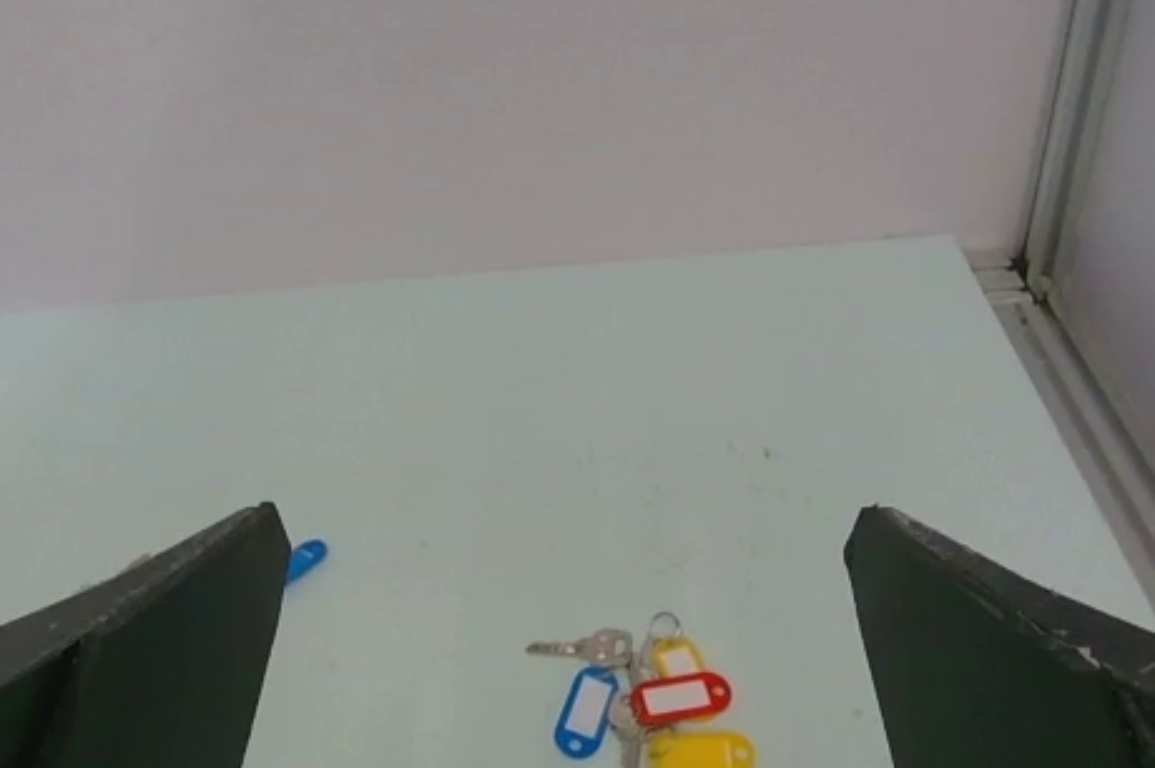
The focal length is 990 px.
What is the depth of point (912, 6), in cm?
63.4
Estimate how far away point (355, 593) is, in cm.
54.1
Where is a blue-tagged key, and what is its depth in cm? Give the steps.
Location: (581, 724)
Opposite edges: (570, 757), (605, 668)
Size in the image = √((605 − 570)² + (757 − 668)²) = 96 px
Real size ≈ 4.6 cm
Distance = focal length × real size / size in the image = 990 × 4.6 / 96 = 47.4 cm
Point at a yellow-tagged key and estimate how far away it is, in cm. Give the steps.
Location: (681, 754)
Opposite edges: (649, 755), (754, 755)
Size in the image = 754 − 649 = 105 px
Real size ≈ 4.7 cm
Distance = focal length × real size / size in the image = 990 × 4.7 / 105 = 44.3 cm
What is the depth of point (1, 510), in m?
0.623
